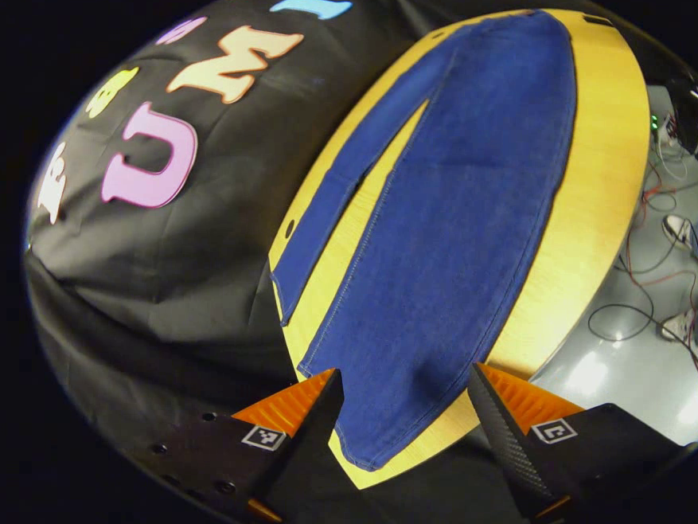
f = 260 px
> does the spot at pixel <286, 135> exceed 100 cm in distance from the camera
no
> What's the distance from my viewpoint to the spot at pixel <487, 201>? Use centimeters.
Estimated at 16.9 cm.
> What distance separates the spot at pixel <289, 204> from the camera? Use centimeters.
It's 73.7 cm away.
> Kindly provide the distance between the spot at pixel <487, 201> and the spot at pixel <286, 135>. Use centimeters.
Looks like 63.4 cm.
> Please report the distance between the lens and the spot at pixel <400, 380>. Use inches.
Its depth is about 7.3 in.
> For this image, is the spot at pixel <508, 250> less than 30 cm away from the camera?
yes
